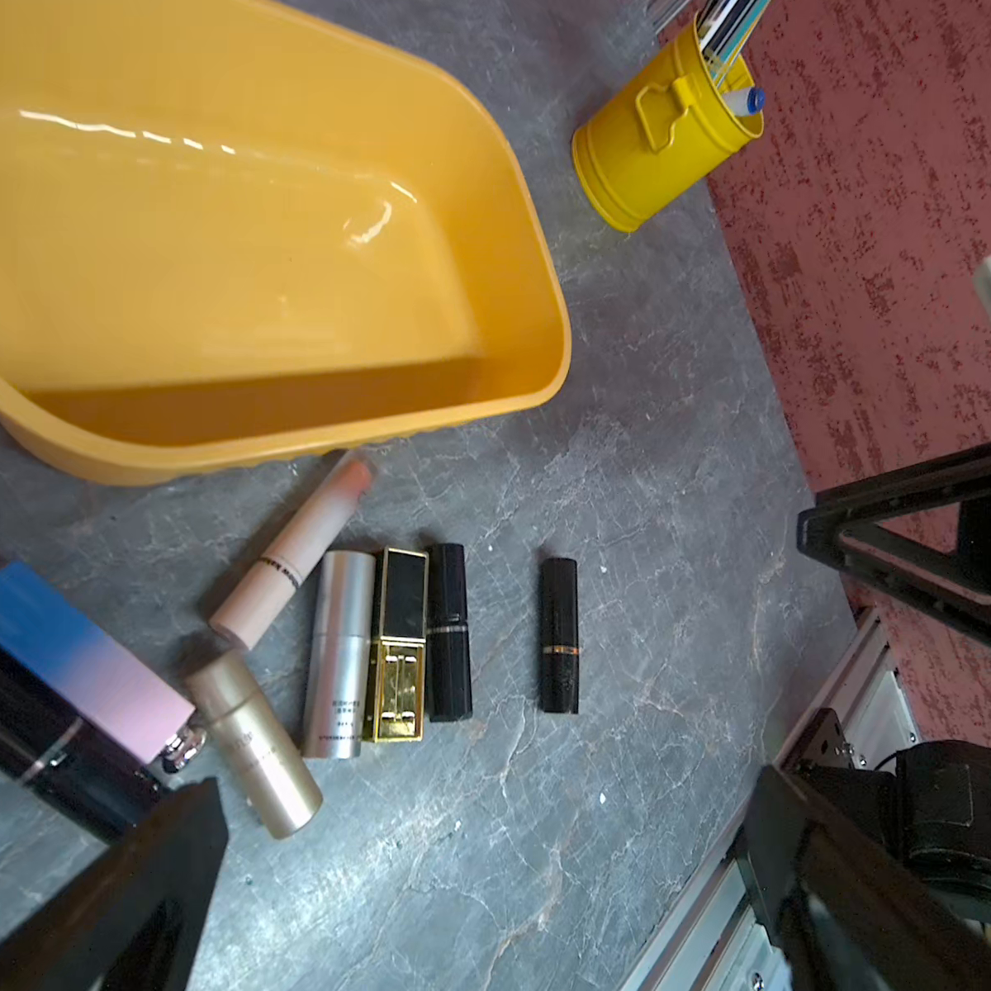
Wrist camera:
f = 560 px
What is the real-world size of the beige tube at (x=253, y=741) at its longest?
Estimated 6.3 cm.
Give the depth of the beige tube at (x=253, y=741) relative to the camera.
About 19.5 cm from the camera.
